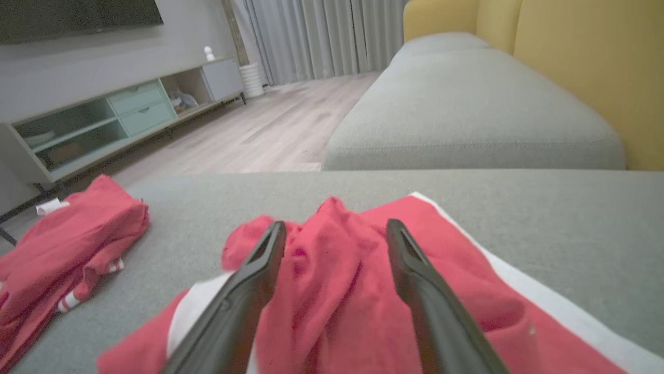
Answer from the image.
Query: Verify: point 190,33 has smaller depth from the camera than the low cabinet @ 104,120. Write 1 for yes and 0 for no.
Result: 0
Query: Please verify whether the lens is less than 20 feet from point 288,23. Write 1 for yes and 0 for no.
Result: 1
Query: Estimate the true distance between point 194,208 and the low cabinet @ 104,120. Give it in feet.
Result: ~6.6 feet
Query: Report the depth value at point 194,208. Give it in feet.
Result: ~1.1 feet
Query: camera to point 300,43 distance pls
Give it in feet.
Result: ~10.7 feet
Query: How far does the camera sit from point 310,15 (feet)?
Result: ~10.0 feet
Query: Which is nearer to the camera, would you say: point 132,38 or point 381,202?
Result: Point 381,202
